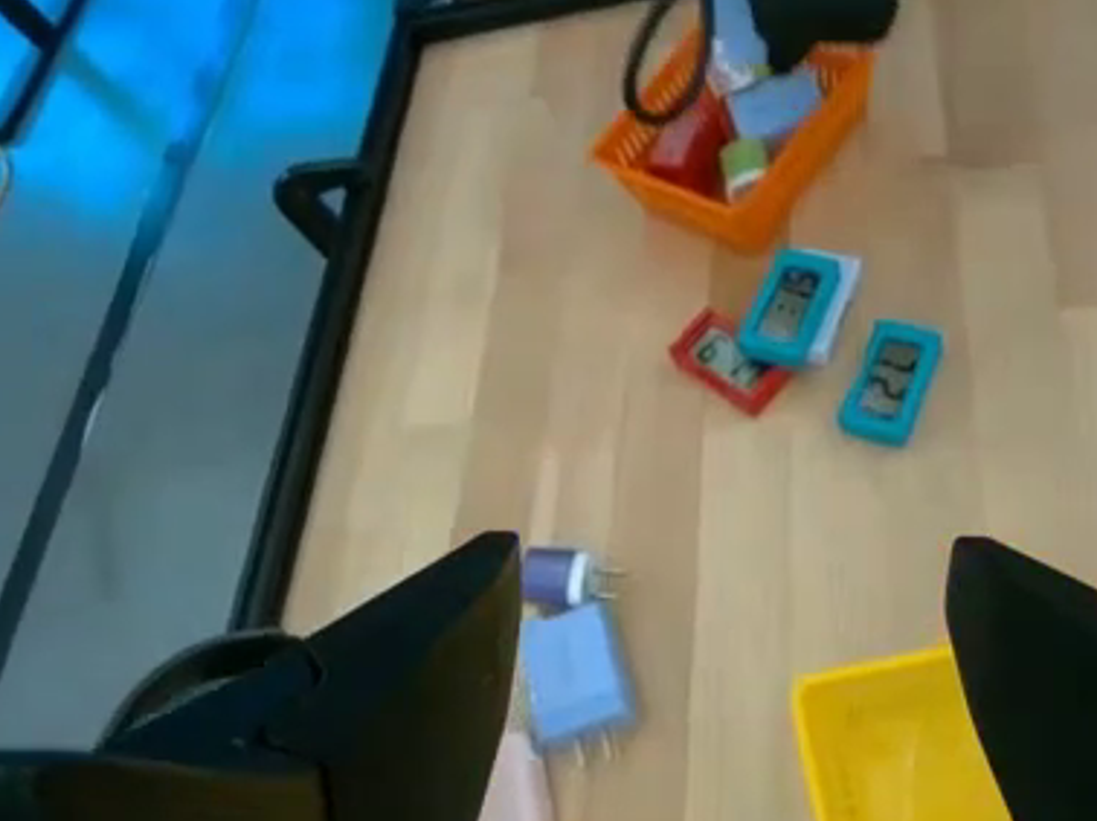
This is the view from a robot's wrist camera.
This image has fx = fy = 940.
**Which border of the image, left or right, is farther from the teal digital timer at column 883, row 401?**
left

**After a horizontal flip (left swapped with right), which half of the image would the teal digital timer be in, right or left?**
left

